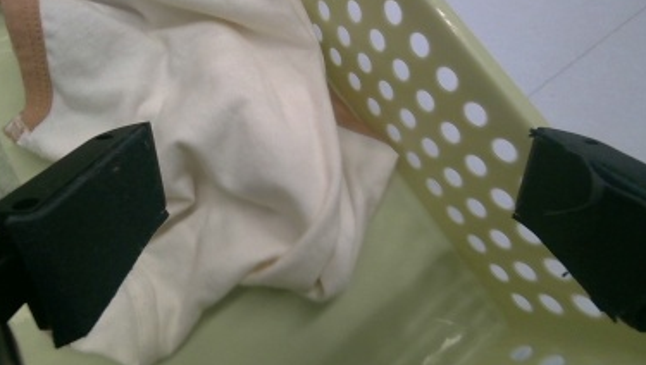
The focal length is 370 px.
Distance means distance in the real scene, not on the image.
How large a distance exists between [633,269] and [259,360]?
0.442 feet

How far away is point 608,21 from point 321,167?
0.223 m

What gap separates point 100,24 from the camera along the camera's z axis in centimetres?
15.3

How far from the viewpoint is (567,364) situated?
0.137 m

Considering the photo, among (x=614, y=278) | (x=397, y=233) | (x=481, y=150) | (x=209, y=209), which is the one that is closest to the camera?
(x=614, y=278)

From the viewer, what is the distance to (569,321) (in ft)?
0.457

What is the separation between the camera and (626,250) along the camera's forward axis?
0.066 meters

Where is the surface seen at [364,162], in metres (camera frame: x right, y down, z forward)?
(0.018, -0.009, 0.165)

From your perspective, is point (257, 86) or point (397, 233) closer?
point (257, 86)

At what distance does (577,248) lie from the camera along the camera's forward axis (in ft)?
0.247

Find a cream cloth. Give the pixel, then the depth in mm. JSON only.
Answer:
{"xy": [235, 140], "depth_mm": 139}

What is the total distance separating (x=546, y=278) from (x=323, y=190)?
8.8 centimetres

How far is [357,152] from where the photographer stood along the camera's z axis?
0.166m

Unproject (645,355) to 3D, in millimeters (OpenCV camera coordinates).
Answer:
(98, 52, 116)

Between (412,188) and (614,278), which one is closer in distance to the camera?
(614,278)

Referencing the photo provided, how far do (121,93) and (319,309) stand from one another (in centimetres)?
12.6

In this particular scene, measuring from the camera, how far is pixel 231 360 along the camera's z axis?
0.154m

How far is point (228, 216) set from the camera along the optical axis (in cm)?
15.0
